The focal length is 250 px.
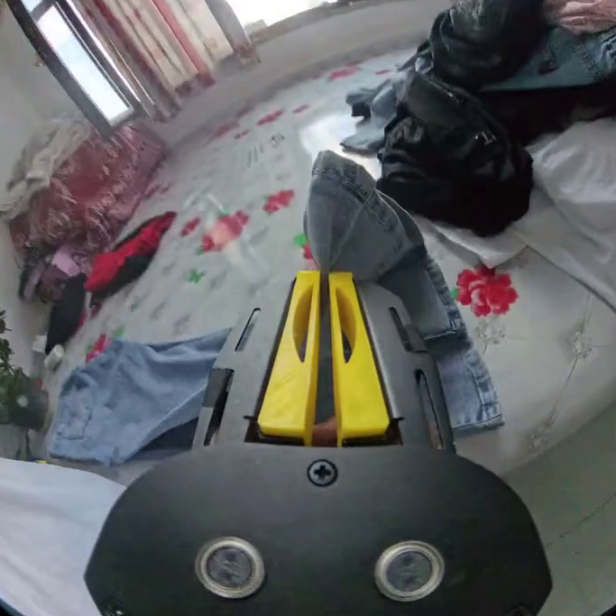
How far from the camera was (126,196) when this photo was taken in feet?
3.399

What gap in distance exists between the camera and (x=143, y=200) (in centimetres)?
106.0

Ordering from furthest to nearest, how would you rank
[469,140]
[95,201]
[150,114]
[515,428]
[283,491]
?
[150,114]
[95,201]
[469,140]
[515,428]
[283,491]

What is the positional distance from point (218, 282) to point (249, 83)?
143.4cm

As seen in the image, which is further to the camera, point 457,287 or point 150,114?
point 150,114

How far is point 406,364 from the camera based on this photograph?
0.075 meters

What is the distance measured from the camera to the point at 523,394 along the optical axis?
193mm

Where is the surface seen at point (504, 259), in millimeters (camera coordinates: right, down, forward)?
(243, -54, 253)

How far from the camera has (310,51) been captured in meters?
0.984

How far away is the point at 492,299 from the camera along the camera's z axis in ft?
0.811

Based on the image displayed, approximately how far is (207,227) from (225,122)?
1.035 metres

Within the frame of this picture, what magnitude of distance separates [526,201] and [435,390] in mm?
325

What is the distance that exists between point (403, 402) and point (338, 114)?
0.862 meters

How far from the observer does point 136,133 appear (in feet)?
3.738

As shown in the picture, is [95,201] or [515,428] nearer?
[515,428]

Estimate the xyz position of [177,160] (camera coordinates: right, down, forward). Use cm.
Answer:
(-74.0, -79.5, 115.2)

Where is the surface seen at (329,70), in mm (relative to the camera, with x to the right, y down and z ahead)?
(114, -1295, 1009)

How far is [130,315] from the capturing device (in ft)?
1.867

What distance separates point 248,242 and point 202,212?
29.0 centimetres

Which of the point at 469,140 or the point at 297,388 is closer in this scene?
the point at 297,388

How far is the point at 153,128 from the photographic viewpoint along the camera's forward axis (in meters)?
1.214

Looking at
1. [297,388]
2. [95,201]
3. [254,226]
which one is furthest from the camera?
[95,201]

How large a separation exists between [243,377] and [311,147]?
2.244ft
